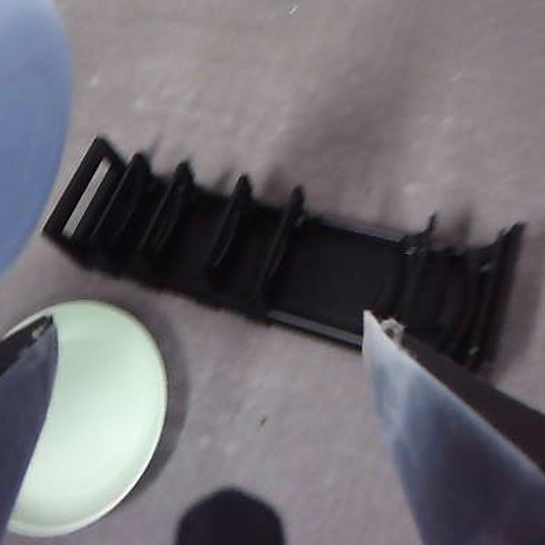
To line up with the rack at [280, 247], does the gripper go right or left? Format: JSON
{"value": "right"}
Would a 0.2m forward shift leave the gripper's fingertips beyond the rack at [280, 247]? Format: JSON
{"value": false}
